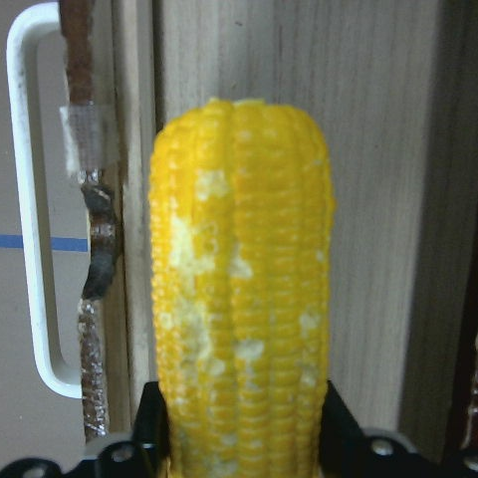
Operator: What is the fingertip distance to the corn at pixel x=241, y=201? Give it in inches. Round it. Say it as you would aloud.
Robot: three inches
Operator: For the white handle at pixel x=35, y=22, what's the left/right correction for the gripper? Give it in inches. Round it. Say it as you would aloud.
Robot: three inches to the left
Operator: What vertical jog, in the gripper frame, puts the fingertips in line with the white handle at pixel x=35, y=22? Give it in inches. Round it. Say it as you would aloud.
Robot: six inches up
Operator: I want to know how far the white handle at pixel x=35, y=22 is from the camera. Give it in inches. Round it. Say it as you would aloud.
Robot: seven inches
